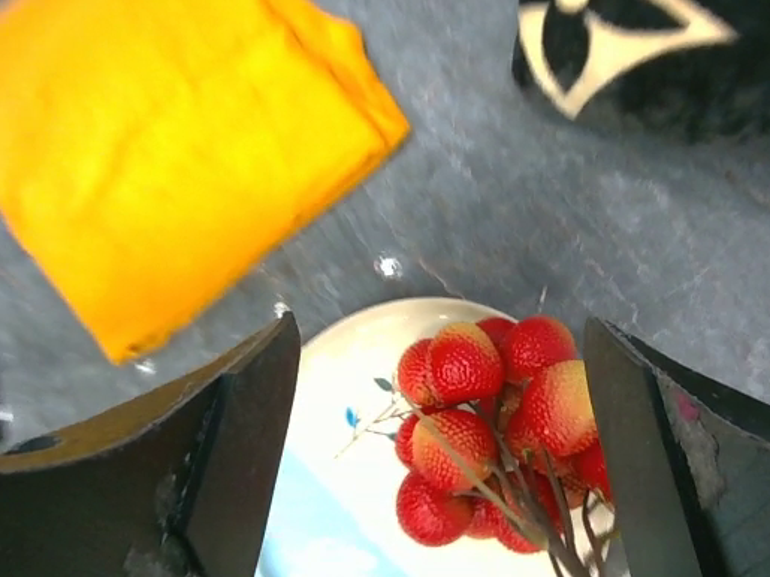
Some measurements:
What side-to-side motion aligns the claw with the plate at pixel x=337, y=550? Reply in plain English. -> That's 6.0 cm to the left.
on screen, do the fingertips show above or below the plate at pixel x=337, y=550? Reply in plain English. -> The fingertips appear above the plate at pixel x=337, y=550 in the camera image.
